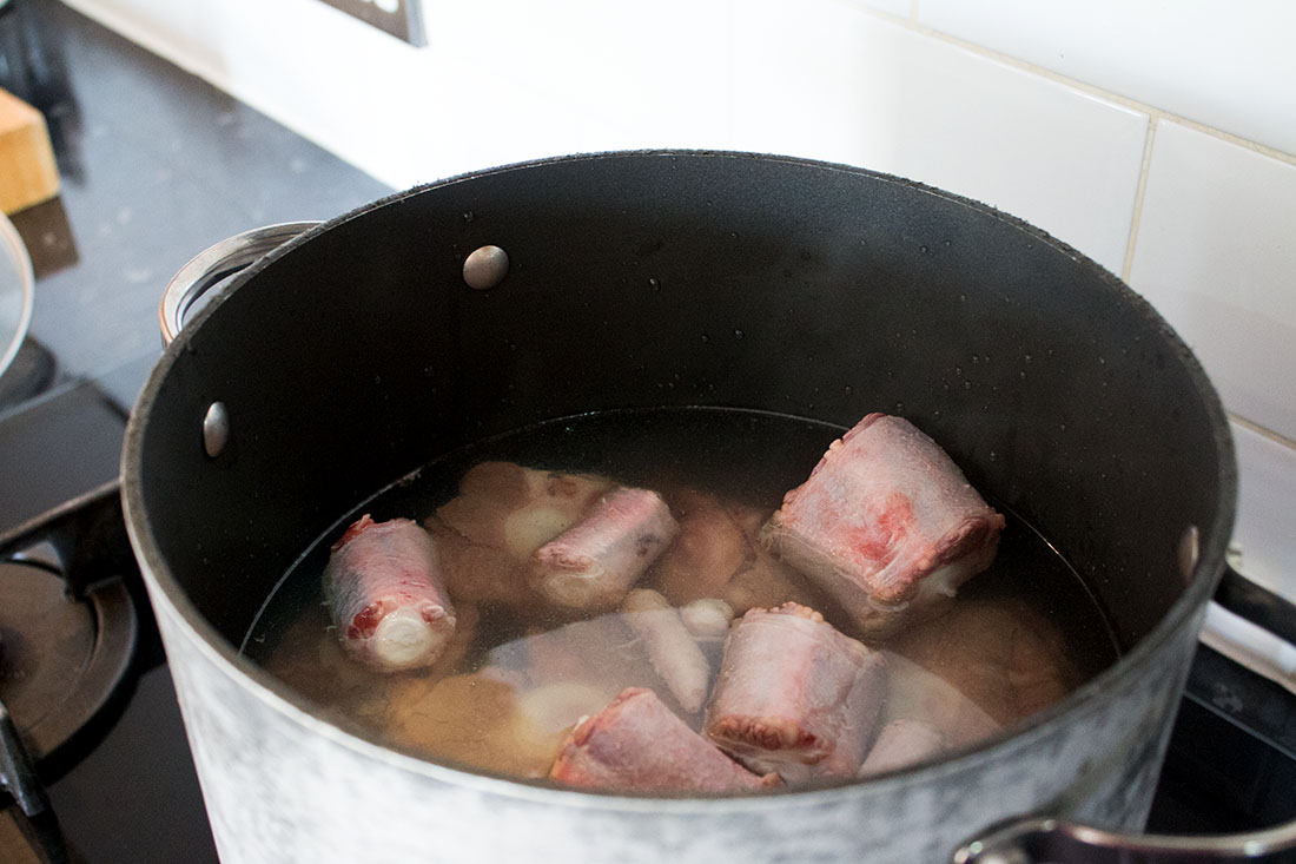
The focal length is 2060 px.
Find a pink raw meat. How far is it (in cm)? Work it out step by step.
Position in the image: (885, 523)
Edges: (768, 520), (1002, 526)
Apparent span = sqrt((1002 - 768)^2 + (526 - 520)^2) = 234 px
Physical span: about 6.3 cm
Distance = focal length * physical span / apparent span = 2060 * 6.3 / 234 = 55.5 cm
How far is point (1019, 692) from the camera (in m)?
0.537
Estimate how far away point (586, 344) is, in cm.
61.0
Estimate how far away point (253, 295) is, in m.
0.521
